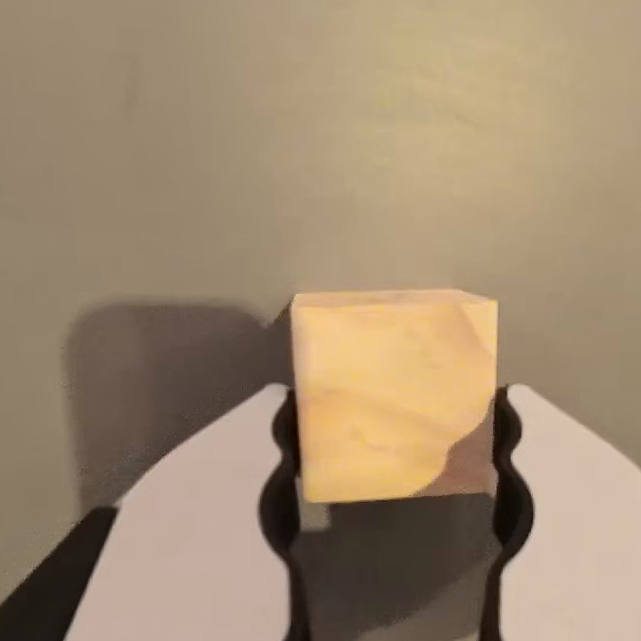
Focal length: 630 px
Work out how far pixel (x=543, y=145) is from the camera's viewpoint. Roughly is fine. 15 cm.
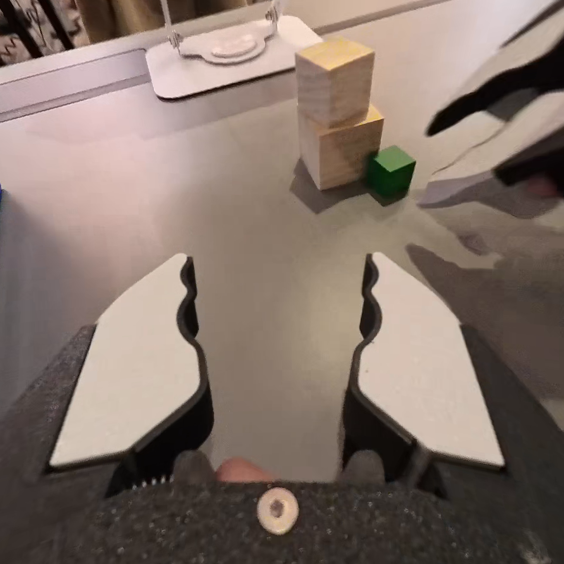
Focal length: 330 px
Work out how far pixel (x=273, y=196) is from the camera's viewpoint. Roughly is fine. 28 cm.
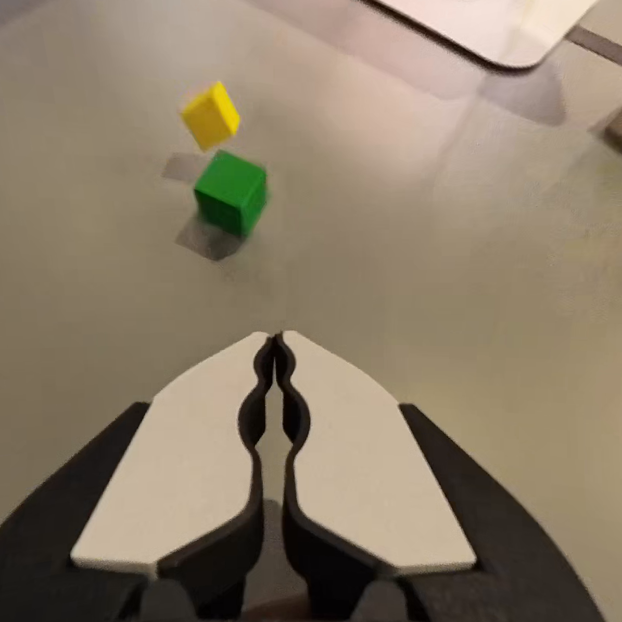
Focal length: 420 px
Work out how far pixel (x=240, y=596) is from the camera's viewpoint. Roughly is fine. 14 cm.
